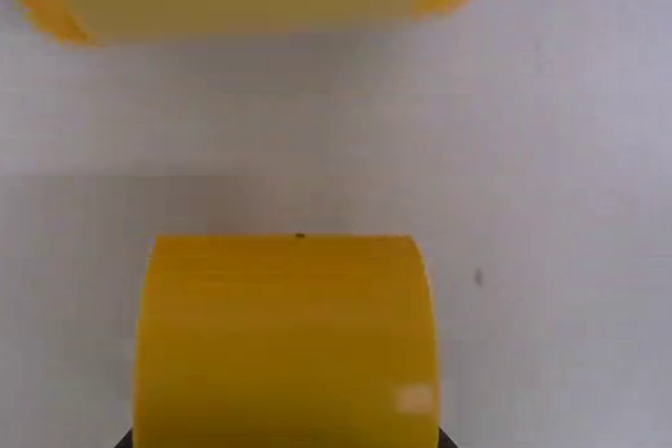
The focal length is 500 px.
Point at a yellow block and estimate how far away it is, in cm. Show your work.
Position in the image: (288, 357)
Endpoints: (135, 378), (438, 378)
Apparent size = 438 - 135 = 303 px
Physical size ~ 3.6 cm
Distance from the camera = focal length * physical size / apparent size = 500 * 3.6 / 303 = 5.9 cm
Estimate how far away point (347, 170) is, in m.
0.083
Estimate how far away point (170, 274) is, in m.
0.063
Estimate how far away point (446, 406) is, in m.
0.101
